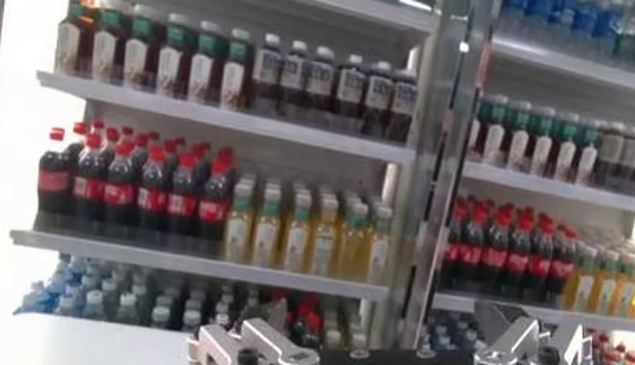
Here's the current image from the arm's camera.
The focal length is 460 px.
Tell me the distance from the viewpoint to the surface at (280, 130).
It's 110.5 cm away.
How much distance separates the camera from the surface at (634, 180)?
Somewhere near 126.9 cm.
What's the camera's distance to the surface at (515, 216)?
I'd estimate 137.5 cm.
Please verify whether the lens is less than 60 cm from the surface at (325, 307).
no
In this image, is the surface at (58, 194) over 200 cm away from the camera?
no
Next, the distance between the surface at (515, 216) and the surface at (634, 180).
The distance is about 35.4 cm.
